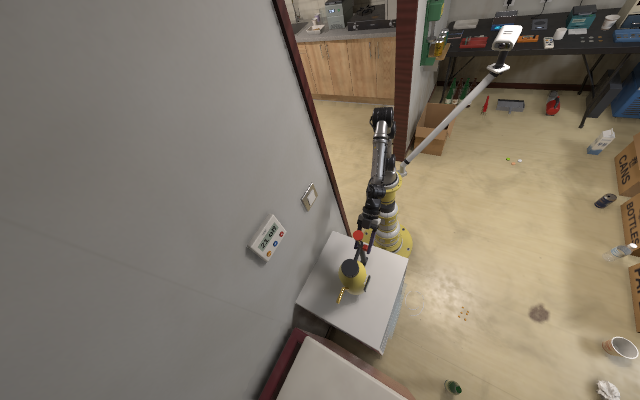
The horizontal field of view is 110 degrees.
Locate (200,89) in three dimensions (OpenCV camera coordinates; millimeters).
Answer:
(-224, -207, 421)

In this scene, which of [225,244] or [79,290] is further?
[225,244]

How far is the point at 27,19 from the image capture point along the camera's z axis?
0.245 m

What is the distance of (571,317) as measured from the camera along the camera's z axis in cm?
142.1

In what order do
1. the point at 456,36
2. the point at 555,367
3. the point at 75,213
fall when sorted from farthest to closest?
the point at 456,36 → the point at 555,367 → the point at 75,213

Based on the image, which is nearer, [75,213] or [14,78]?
[14,78]

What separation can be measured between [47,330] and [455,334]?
1.902 metres

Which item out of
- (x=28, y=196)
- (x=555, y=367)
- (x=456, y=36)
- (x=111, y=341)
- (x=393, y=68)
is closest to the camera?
(x=28, y=196)

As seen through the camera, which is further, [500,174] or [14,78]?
[500,174]

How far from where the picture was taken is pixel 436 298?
1655mm

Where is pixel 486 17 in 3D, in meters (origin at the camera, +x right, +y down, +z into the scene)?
(1.728, -1.894, 2.332)

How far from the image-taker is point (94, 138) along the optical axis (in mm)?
316

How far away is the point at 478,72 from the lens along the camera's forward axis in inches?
107.79

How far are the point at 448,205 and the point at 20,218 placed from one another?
234.6 centimetres

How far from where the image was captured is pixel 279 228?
73.0 centimetres

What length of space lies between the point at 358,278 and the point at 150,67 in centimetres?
82.4

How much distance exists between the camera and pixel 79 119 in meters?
0.299

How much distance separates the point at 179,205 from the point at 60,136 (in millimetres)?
191

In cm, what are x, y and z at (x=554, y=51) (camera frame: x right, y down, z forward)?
(189.3, -119.9, 181.4)

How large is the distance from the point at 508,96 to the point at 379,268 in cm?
296.5

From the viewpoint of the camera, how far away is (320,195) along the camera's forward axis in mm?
964

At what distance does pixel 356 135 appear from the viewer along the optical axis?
113.86 inches

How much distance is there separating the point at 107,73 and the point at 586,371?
2.350 m
